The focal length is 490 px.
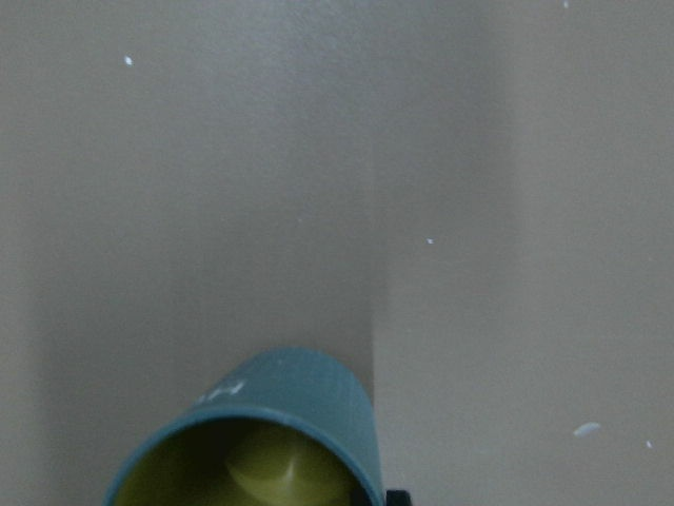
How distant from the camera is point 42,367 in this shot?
231 millimetres

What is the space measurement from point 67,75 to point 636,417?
1.031 feet

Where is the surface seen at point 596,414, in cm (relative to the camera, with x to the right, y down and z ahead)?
(12.4, 7.9, 23.4)

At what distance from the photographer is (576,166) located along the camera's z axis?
22.9cm

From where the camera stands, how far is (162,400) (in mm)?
232

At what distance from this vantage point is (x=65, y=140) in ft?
0.744

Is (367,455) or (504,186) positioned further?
(504,186)

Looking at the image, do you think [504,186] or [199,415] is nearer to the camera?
[199,415]

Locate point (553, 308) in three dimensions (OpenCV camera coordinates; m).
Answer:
(0.102, 0.027, 0.232)

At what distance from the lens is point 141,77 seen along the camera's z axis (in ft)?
0.741

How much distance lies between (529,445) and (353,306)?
0.108 m

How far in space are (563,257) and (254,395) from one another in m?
0.158

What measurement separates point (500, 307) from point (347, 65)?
0.441 ft

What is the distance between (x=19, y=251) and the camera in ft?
0.750

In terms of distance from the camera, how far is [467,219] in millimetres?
230

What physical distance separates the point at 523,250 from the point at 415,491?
0.416ft

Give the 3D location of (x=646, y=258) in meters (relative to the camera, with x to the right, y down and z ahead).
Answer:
(0.146, 0.004, 0.231)

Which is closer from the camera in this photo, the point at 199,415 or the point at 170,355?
the point at 199,415

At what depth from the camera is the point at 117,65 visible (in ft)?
0.740

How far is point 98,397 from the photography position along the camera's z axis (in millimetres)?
232

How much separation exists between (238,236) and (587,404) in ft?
0.606
